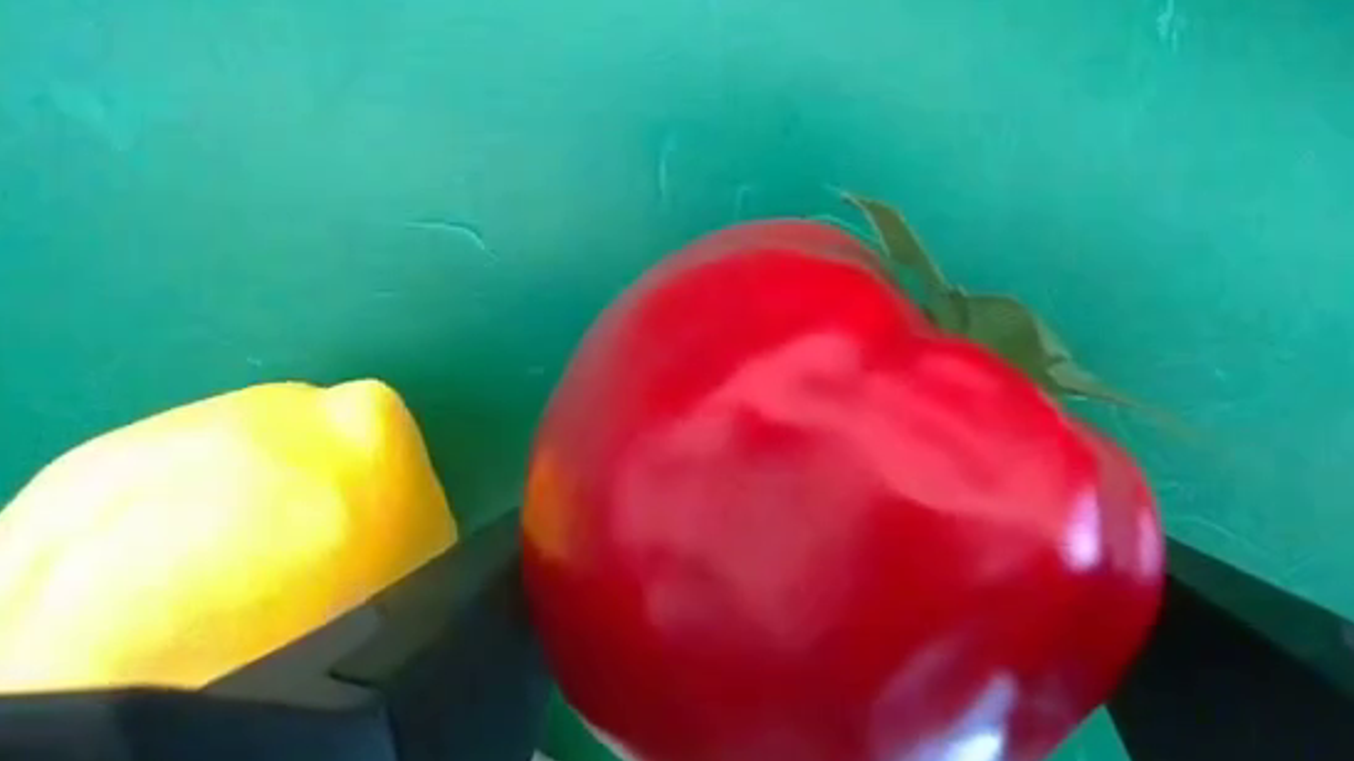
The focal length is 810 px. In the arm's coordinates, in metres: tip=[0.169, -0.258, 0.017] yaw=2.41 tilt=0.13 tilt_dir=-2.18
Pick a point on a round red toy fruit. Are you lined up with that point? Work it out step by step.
Round red toy fruit: pixel (846, 542)
Going straight down, the gripper lands at: (842, 541)
Gap right in the picture ≈ -0.003 m
Gap up in the picture ≈ 0.015 m
Picture right, in the arm's axes = (cos(yaw), sin(yaw)) = (cos(2.41), sin(2.41)) = (-0.744, 0.668)
Picture up, in the arm's axes = (-sin(yaw), cos(yaw)) = (-0.668, -0.744)
Move = gap right * picture right + gap up * picture up = -0.003 * (-0.744, 0.668) + 0.015 * (-0.668, -0.744) = (-0.008, -0.013) m
Target = tip + move = (0.169, -0.258) + (-0.008, -0.013) = (0.161, -0.271) m
Length of the move = sqrt((-0.008)^2 + (-0.013)^2) = 0.015 m
Lined up (within 0.02 m)? 0.015 < 0.02, so yes
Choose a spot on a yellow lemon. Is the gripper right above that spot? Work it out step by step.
Yellow lemon: pixel (235, 517)
Going straight down, the gripper lands at: (842, 541)
Gap right in the picture ≈ -0.070 m
Gap up in the picture ≈ 0.009 m
Picture right, in the arm's axes = (cos(yaw), sin(yaw)) = (cos(2.41), sin(2.41)) = (-0.744, 0.668)
Picture up, in the arm's axes = (-sin(yaw), cos(yaw)) = (-0.668, -0.744)
Move = gap right * picture right + gap up * picture up = -0.070 * (-0.744, 0.668) + 0.009 * (-0.668, -0.744) = (0.046, -0.053) m
Target = tip + move = (0.169, -0.258) + (0.046, -0.053) = (0.215, -0.311) m
Length of the move = sqrt(0.046^2 + (-0.053)^2) = 0.070 m
Lined up (within 0.02 m)? 0.070 >= 0.02, so no
